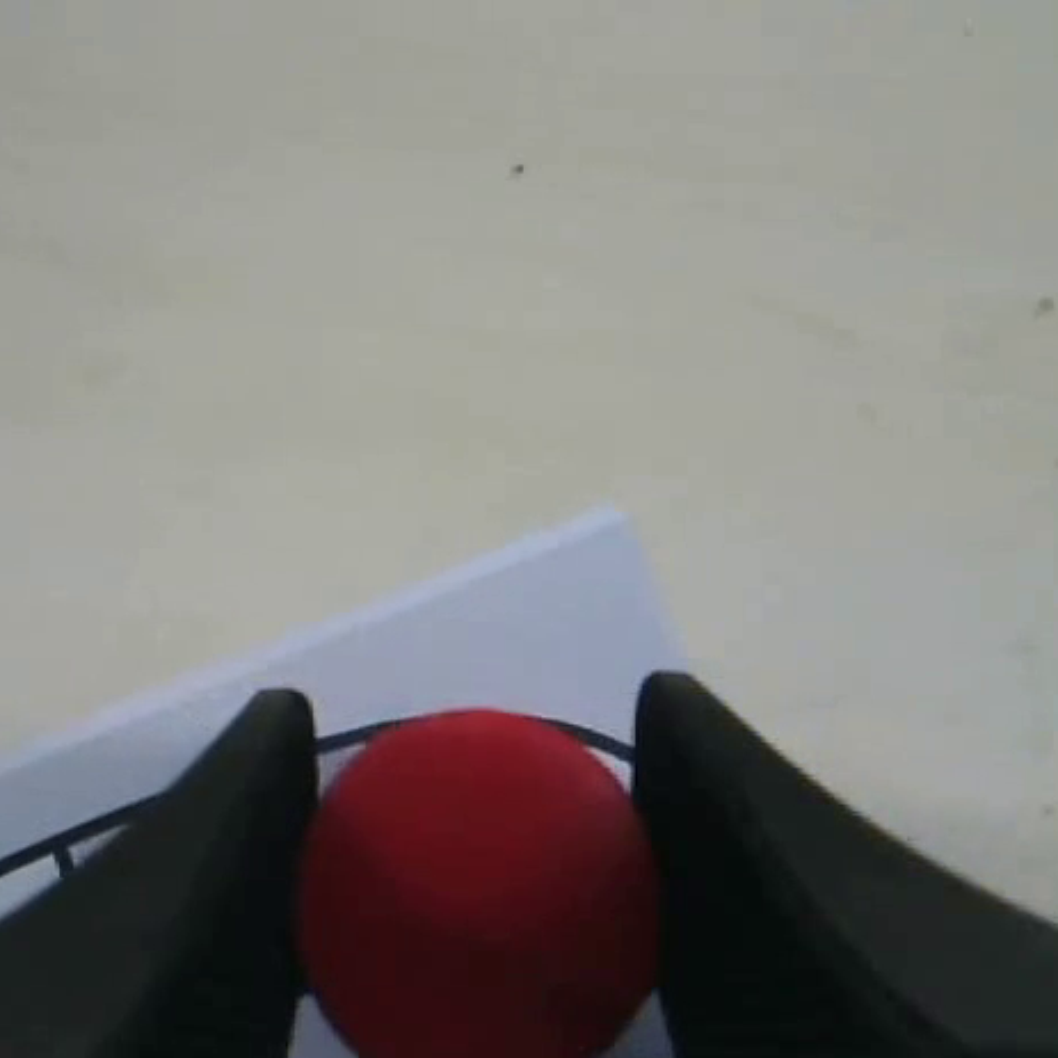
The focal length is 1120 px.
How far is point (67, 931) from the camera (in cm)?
7.2
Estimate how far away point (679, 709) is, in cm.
10.6
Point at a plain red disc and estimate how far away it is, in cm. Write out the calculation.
Location: (481, 919)
Edges: (300, 903), (656, 903)
Span in pixels = 656 - 300 = 356 px
Actual span ≈ 3.2 cm
Depth = focal length × actual span / span in pixels = 1120 × 3.2 / 356 = 10.1 cm
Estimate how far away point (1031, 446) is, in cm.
19.0
